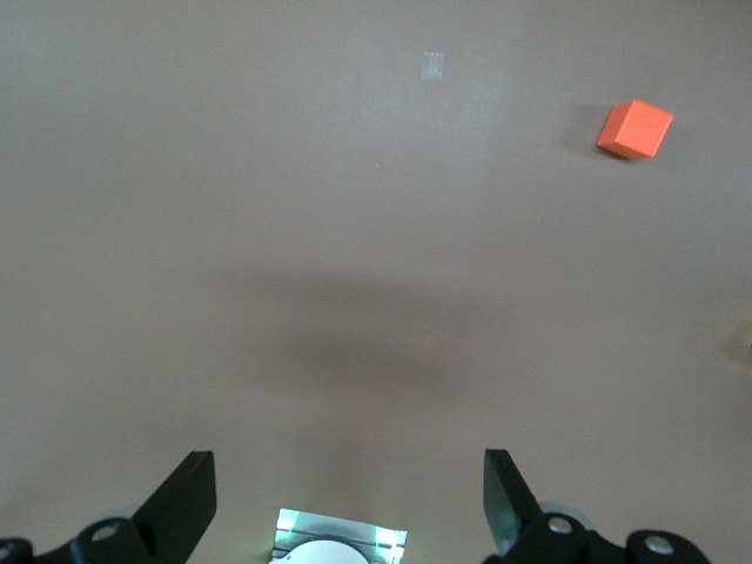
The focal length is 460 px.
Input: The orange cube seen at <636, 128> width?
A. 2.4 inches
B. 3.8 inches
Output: A. 2.4 inches
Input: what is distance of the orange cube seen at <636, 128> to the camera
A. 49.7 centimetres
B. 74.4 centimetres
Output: A. 49.7 centimetres
